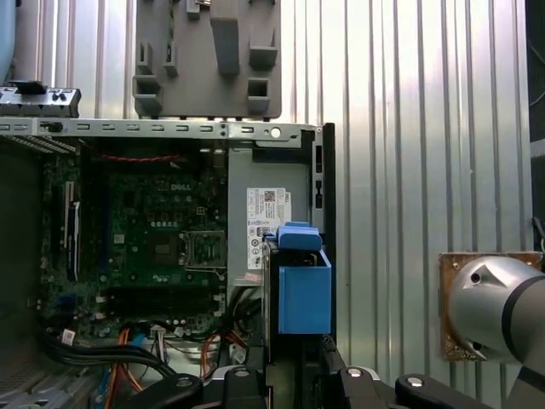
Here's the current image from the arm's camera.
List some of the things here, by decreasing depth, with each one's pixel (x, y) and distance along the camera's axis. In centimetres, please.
- green motherboard: [122, 243]; 44.8 cm
- black RAM module: [132, 302]; 44.1 cm
- red wire: [204, 351]; 41.5 cm
- black cable bundle: [59, 352]; 37.0 cm

